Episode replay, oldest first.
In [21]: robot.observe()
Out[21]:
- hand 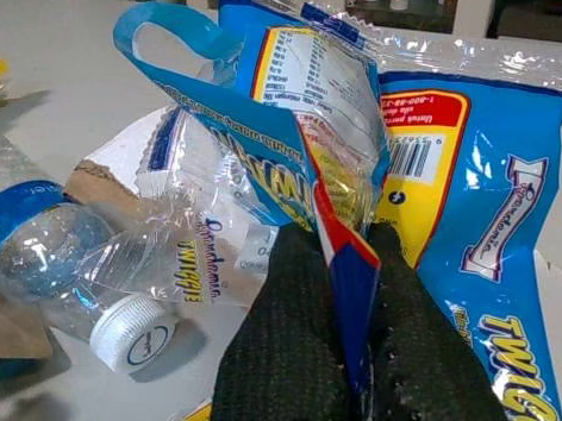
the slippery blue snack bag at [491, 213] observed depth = 11.8 centimetres.
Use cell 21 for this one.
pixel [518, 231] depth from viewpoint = 11.9 centimetres.
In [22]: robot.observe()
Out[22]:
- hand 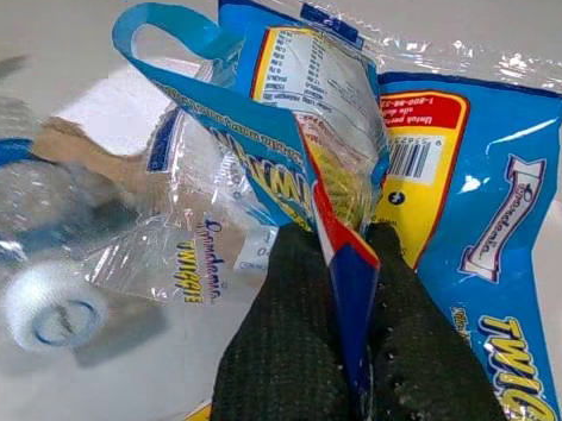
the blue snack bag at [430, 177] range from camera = 12.0 centimetres.
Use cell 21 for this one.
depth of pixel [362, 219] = 10.5 centimetres.
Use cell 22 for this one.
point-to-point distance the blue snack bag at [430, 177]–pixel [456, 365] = 6.8 centimetres.
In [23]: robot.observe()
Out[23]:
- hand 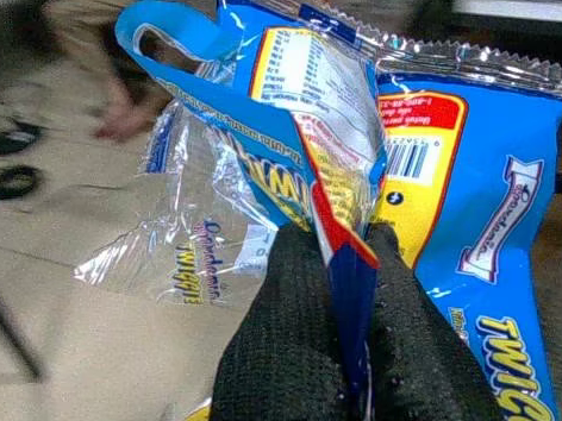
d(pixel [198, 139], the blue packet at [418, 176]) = 5.4 centimetres.
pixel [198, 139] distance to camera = 11.6 centimetres.
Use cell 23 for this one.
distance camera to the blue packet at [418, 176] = 11.7 centimetres.
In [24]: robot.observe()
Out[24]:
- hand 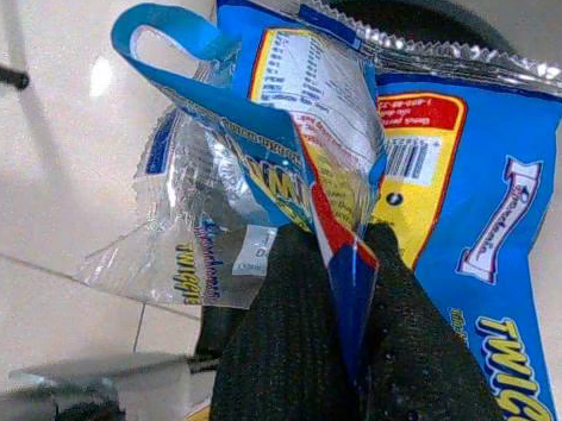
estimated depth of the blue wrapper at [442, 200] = 12.3 centimetres.
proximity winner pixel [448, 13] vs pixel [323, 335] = Pixel [323, 335].
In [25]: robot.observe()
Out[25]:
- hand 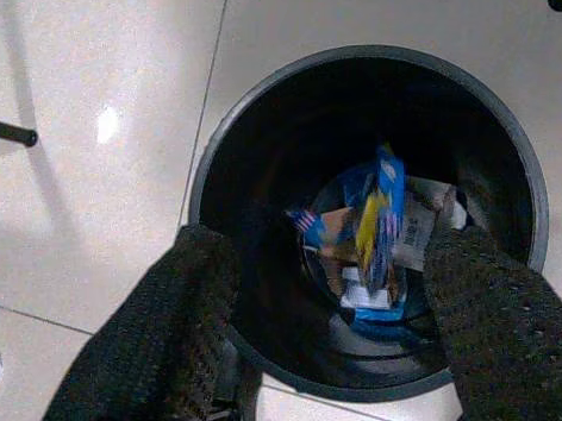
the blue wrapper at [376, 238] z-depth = 45.0 centimetres.
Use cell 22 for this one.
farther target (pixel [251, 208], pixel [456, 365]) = Pixel [251, 208].
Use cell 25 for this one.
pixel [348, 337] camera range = 50.0 centimetres.
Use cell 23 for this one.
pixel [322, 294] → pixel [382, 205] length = 5.1 centimetres.
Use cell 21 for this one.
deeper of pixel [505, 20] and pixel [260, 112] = Pixel [505, 20].
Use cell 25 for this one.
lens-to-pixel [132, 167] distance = 69.8 centimetres.
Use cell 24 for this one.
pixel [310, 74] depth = 11.2 centimetres.
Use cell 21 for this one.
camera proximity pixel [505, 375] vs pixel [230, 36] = Pixel [505, 375].
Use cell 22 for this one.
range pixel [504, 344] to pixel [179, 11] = 11.0 centimetres.
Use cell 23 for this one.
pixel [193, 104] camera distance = 10.4 centimetres.
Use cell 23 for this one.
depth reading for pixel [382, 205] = 11.7 centimetres.
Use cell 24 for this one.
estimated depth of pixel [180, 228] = 12.2 centimetres.
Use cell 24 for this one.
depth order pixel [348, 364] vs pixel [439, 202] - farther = Pixel [439, 202].
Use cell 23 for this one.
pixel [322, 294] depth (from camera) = 7.1 centimetres.
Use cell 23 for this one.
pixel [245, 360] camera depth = 6.2 centimetres.
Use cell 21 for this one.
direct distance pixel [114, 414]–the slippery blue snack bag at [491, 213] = 14.7 centimetres.
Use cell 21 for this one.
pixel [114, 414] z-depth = 17.7 centimetres.
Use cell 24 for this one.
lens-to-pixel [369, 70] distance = 12.9 centimetres.
